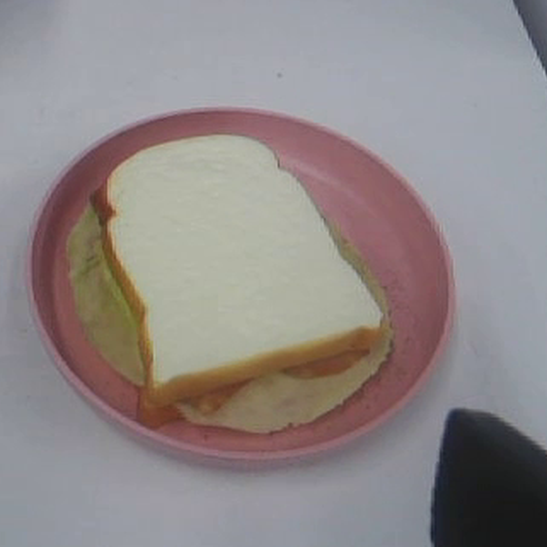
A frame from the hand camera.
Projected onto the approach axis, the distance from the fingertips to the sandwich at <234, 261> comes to 25.6 centimeters.
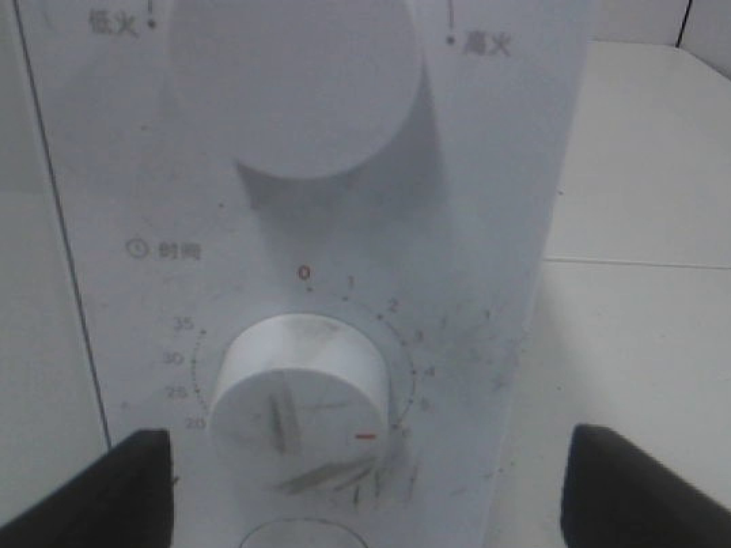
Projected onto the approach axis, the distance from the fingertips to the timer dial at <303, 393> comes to 1.5 centimeters.
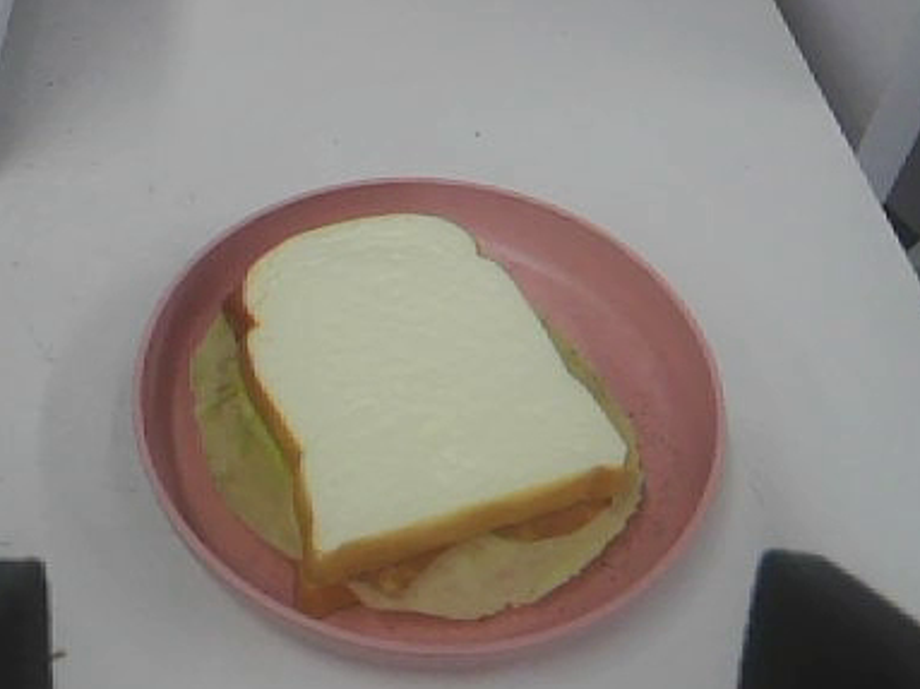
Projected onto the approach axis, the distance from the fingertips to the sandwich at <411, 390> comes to 25.8 centimeters.
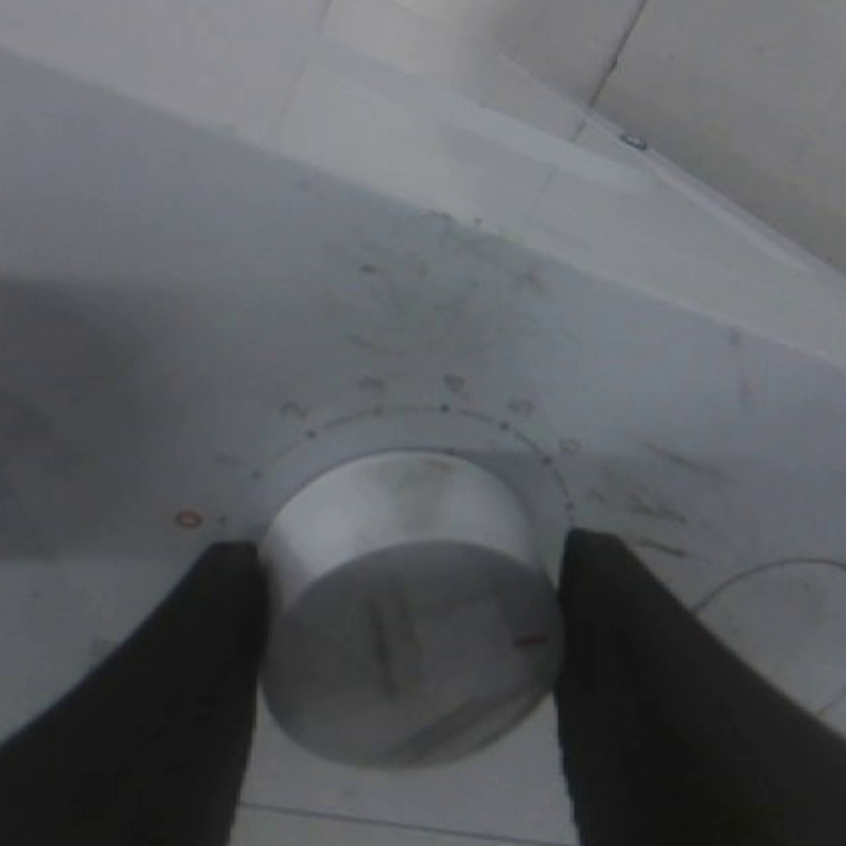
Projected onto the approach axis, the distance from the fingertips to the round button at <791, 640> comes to 2.4 centimeters.
